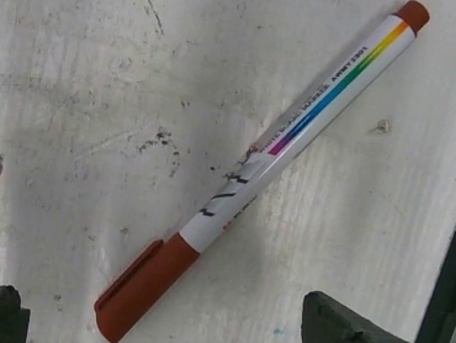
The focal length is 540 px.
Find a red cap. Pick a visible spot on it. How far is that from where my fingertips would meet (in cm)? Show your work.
Where the fingertips would meet: pixel (159, 300), depth ≈ 14.9 cm
Red cap: pixel (164, 260), depth ≈ 17.4 cm
Forward = object depth − fingertip depth = 17.4 − 14.9 = 2.5 cm
Right of the fingertips ≈ 0.1 cm
Down from the fingertips ≈ -1.0 cm
Total distance = √(forward² + right² + down²) = √(2.5² + 0.1² + (-1.0)²) = 2.7 cm
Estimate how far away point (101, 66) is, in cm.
16.4
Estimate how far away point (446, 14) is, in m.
0.166
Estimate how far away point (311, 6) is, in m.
0.163
